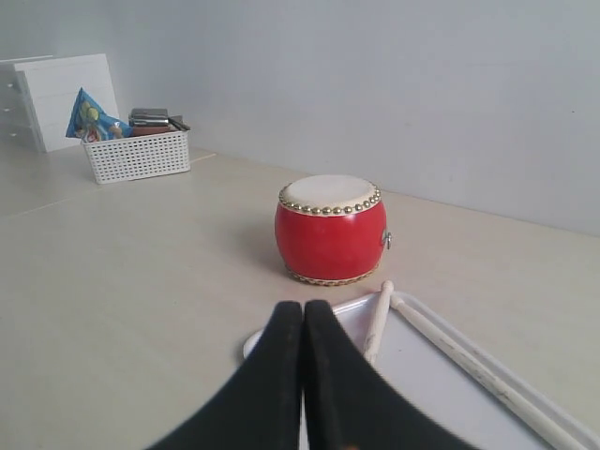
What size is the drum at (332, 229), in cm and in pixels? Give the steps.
Actual span ≈ 14.3 cm
Endpoints: (323, 175), (341, 284)
Span in pixels = √((341 - 323)² + (284 - 175)²) = 110 px
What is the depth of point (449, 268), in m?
0.577
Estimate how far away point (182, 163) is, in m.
1.042
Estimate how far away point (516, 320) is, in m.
0.476
